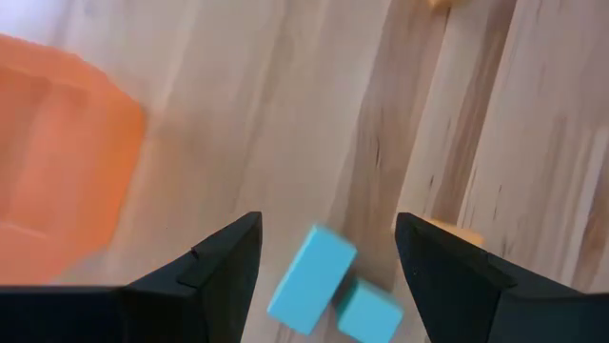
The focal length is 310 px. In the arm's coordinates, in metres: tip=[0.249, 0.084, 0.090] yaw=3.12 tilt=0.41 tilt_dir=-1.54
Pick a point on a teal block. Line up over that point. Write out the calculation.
Teal block: at (324, 257)
Where the gripper would land: (325, 210)
Error right in the image ≈ -0.001 m
Error up in the image ≈ -0.026 m
Image right, in the arm's axes = (cos(yaw), sin(yaw)) = (cos(3.12), sin(3.12)) = (-1.000, 0.022)
Image up, in the arm's axes = (-sin(yaw), cos(yaw)) = (-0.022, -1.000)
Move = error right × image right + error up × image up = -0.001 × (-1.000, 0.022) + (-0.026) × (-0.022, -1.000) = (0.002, 0.026) m
Target = tip + move = (0.249, 0.084) + (0.002, 0.026) = (0.251, 0.110) m
Length of the move = √(0.002² + 0.026²) = 0.026 m
Lined up already (within 0.02 m)? 0.026 ≥ 0.02, so no
